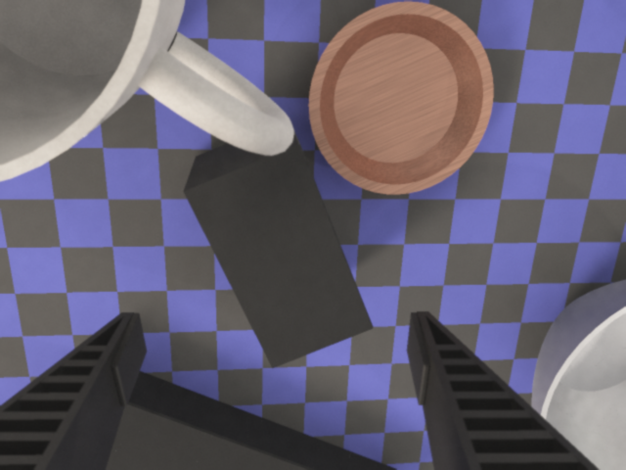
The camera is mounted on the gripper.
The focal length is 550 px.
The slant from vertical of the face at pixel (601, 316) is 12 degrees.
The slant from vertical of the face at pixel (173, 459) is 90 degrees.
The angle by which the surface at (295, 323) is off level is 0 degrees.
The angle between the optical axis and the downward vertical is 22 degrees.
